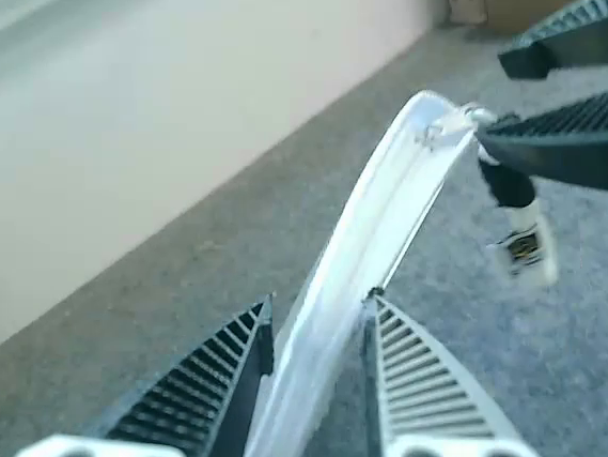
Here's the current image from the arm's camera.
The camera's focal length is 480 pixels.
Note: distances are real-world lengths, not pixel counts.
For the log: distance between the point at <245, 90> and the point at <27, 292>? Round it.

Around 32 cm, point to point.

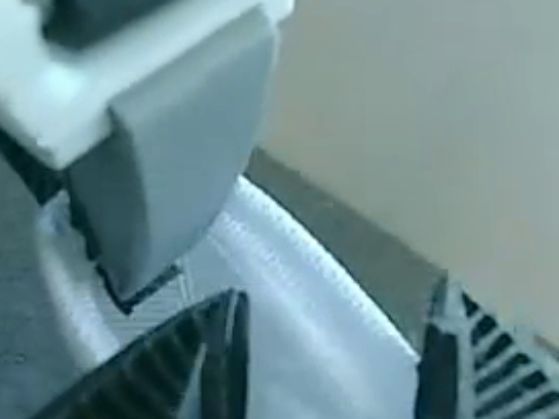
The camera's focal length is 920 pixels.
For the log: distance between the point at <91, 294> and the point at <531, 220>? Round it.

Around 39 cm, point to point.

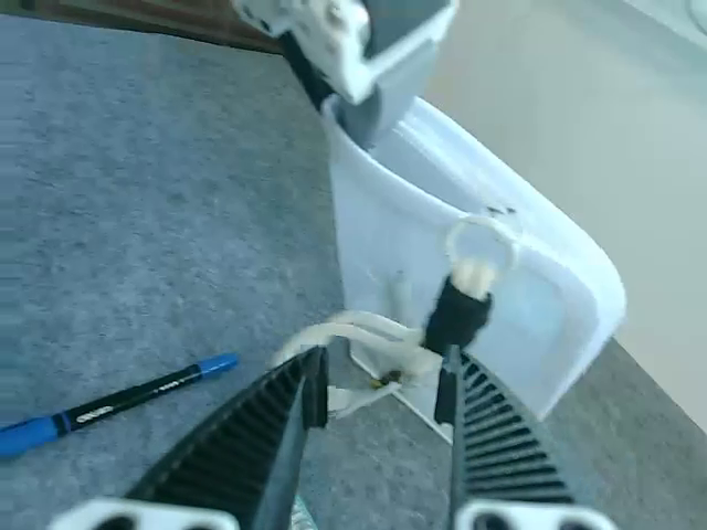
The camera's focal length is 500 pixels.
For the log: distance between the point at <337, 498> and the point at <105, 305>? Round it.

Around 18 cm, point to point.

